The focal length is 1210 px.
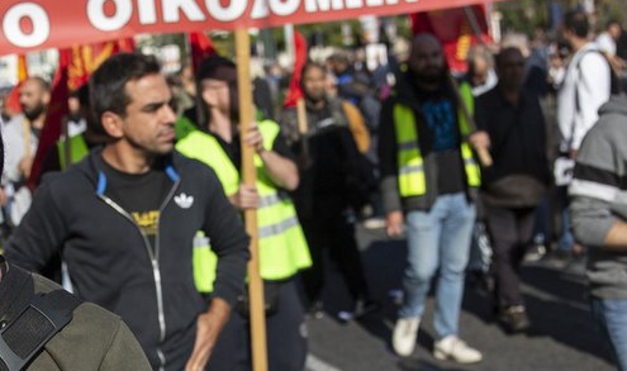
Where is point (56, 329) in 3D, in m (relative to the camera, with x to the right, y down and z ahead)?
(-0.41, 0.23, 1.90)

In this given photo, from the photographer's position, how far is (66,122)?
292 inches

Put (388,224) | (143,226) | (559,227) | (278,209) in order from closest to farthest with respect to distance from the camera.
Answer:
(143,226) < (278,209) < (388,224) < (559,227)

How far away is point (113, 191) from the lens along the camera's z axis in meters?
4.07

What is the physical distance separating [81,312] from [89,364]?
0.33 feet

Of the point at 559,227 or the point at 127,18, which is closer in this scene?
the point at 127,18

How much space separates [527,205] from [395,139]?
1206mm

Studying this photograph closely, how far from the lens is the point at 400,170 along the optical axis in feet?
27.2

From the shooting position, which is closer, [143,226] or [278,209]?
[143,226]

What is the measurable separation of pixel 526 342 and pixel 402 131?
1.64 meters

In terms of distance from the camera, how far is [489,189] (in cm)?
899

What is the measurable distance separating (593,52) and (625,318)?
5.25 metres

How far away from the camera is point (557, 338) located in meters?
8.28

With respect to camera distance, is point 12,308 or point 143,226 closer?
point 12,308

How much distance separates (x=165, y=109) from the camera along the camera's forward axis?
4.06m

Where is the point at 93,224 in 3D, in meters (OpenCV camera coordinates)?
(-0.73, 0.13, 3.99)

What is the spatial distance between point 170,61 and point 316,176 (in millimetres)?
12463

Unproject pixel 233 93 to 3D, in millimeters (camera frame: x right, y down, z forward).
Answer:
(-428, -492, 6503)

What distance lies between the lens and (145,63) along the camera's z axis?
163 inches

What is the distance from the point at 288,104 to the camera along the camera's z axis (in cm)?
965

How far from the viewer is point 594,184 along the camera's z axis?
4.77 metres

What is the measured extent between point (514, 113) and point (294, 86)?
1.63 metres

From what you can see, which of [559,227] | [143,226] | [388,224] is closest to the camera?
[143,226]
